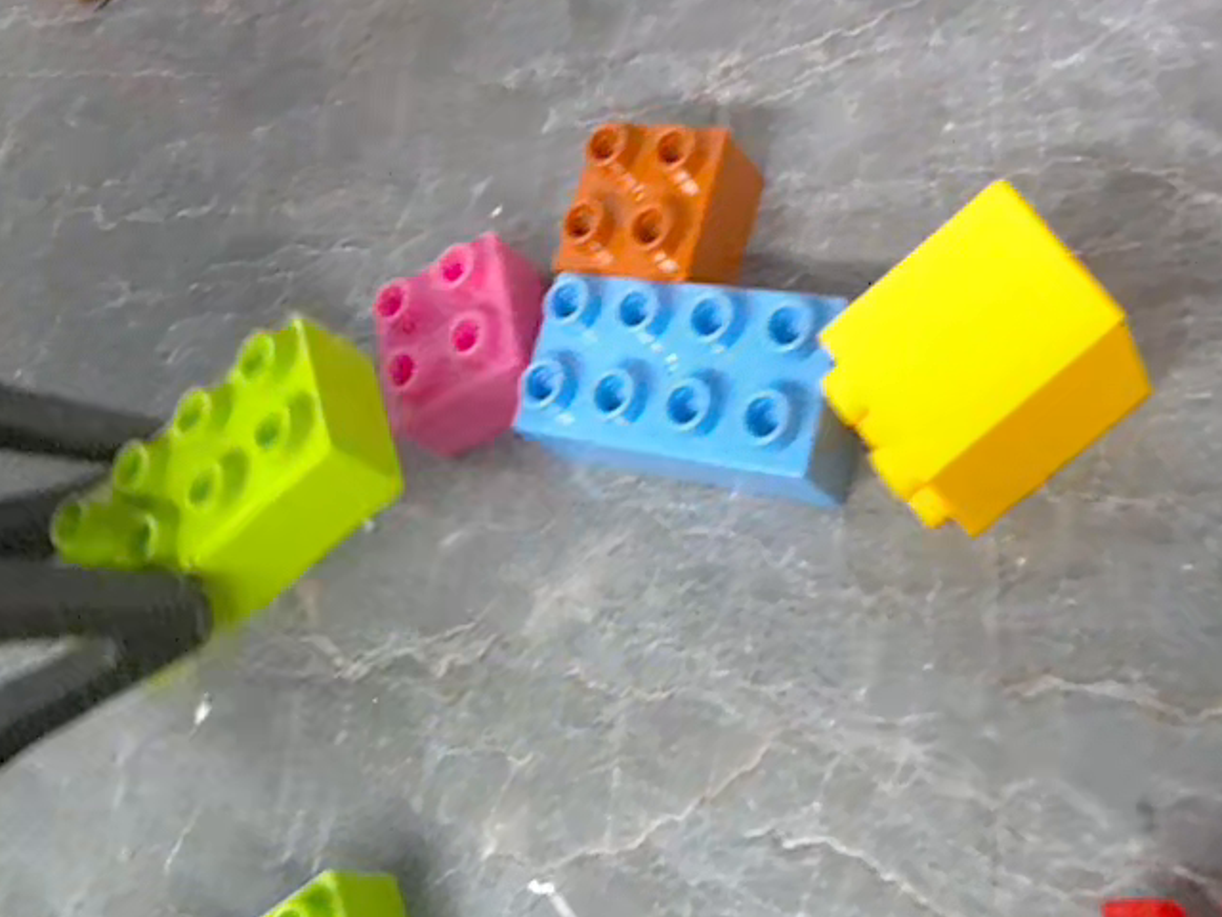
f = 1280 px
To place the longer blue brick @ [676, 377] at the yellow brick @ [982, 352], the robot would have to move it horizontally to the right in the image.
Vertical direction in the photo, the yellow brick @ [982, 352] to the orange brick @ [663, 209]: up.
For the orange brick @ [663, 209] to get to the yellow brick @ [982, 352], it must be dragged across the image to the right.
